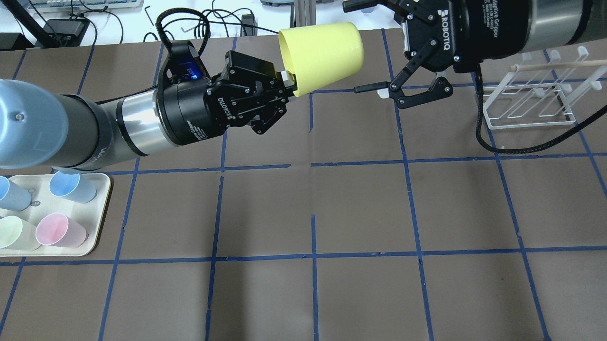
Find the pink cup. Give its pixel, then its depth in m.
(54, 229), 0.806 m
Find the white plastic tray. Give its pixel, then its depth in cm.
(43, 201), 87.7 cm
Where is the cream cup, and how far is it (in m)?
(15, 233), 0.789 m
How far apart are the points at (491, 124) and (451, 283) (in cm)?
44.9
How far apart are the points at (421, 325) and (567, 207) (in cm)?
46.4
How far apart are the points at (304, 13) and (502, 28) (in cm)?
76.4
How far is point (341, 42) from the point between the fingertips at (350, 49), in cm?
2.6
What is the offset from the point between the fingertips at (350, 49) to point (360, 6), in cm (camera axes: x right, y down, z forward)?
0.9, -4.4, -1.2
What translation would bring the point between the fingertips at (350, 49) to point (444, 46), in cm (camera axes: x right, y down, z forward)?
9.5, 0.8, -3.1
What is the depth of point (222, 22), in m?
1.176
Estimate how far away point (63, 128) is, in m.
0.310
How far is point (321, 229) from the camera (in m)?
0.807
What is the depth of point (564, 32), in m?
0.316
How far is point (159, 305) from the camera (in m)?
0.757
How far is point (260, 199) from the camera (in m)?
0.853
